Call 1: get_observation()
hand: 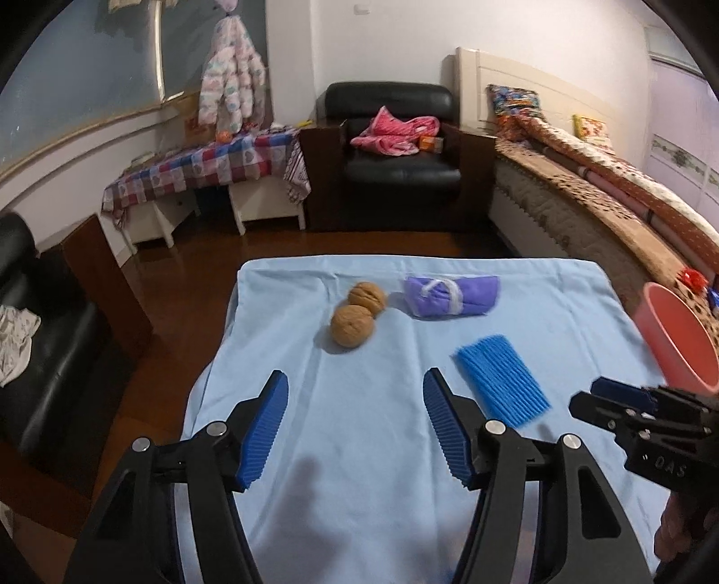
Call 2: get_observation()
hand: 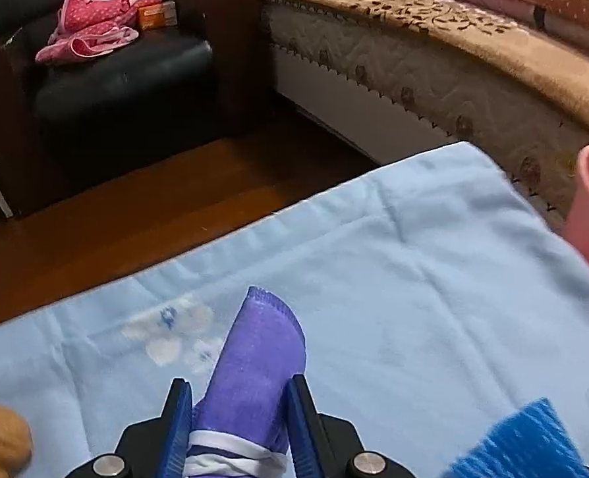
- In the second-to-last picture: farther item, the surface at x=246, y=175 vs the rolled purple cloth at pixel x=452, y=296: surface at x=246, y=175
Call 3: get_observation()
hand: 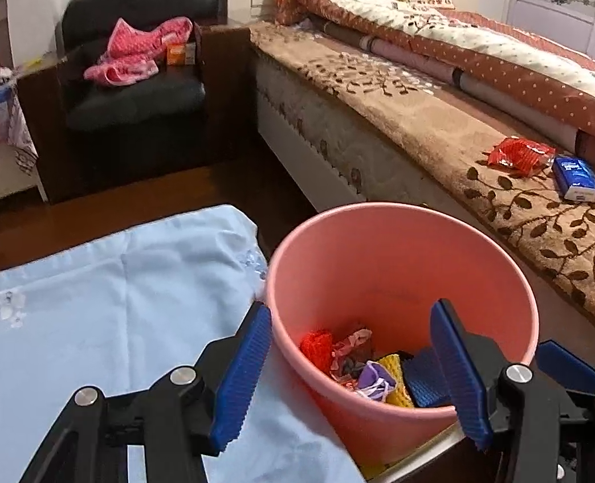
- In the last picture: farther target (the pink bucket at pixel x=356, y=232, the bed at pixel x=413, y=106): bed
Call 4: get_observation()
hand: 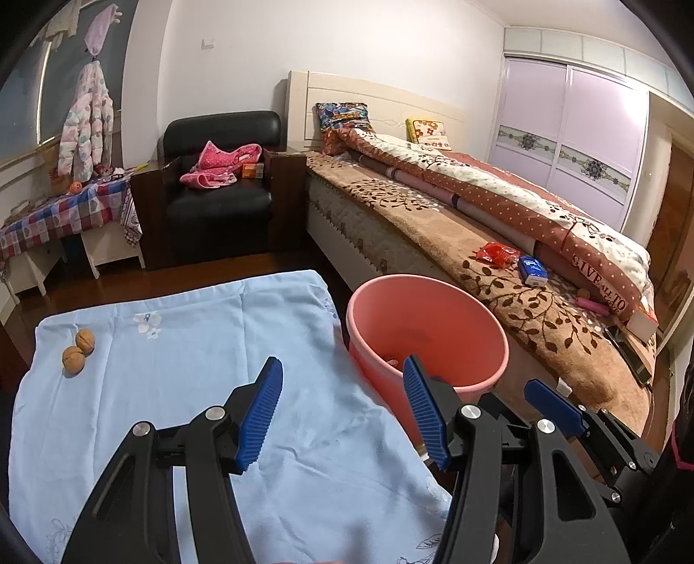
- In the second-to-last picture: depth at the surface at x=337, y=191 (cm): 86.6
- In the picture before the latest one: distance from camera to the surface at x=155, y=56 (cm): 128.1
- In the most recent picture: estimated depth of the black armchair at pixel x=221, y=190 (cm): 121.8
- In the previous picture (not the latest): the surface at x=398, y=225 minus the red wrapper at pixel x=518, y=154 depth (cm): -7.0
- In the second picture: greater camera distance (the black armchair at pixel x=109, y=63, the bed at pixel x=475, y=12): black armchair
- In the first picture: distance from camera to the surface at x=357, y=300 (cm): 25.9
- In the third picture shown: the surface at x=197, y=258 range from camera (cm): 32.7
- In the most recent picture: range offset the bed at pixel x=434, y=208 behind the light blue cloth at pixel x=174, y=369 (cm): 53.8
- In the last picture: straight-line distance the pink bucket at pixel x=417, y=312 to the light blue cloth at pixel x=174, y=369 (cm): 38.1
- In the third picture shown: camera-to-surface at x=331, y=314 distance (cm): 41.0
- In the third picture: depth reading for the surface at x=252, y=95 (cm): 127.0
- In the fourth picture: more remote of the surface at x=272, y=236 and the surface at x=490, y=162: surface at x=490, y=162
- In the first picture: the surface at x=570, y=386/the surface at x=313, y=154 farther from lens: surface at x=313, y=154
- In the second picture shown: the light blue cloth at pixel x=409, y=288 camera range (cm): 22.9
